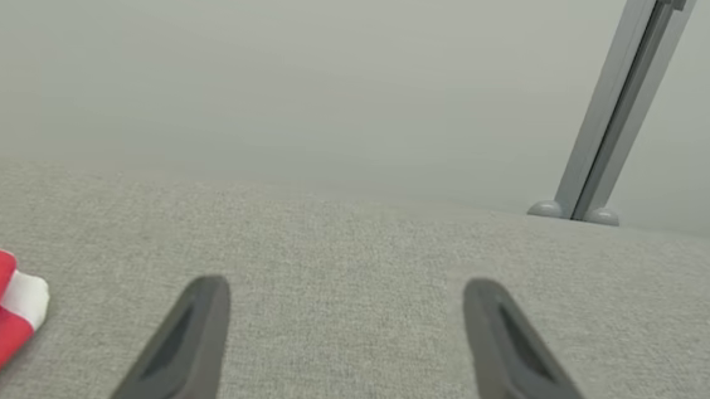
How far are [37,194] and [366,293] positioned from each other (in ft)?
0.664

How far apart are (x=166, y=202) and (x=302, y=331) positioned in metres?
0.142

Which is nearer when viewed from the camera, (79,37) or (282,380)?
(282,380)

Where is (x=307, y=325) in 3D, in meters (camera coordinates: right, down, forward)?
(-0.021, 0.056, 0.268)

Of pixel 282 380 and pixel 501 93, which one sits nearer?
pixel 282 380

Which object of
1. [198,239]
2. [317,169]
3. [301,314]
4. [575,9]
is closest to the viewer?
[301,314]

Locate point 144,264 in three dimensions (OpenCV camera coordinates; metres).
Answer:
(-0.101, 0.032, 0.295)

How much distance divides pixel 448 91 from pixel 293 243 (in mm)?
382

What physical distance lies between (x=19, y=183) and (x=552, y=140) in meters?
0.527

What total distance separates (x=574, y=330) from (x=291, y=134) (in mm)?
455

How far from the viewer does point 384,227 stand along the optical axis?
0.370m

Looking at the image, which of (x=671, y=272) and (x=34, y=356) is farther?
(x=671, y=272)

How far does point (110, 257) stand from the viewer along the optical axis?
299 mm

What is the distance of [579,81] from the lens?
0.658 m

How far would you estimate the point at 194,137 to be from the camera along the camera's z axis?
0.694 metres

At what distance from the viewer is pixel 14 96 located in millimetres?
676

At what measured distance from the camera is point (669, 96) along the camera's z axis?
26.21 inches

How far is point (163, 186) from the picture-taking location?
382mm

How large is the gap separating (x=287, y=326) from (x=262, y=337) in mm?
13

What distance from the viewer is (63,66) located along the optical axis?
0.660 meters

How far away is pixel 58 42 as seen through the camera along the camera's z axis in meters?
0.649

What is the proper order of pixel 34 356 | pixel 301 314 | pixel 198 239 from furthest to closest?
pixel 198 239 > pixel 301 314 > pixel 34 356

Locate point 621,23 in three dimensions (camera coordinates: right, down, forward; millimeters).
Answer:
(267, -176, 633)
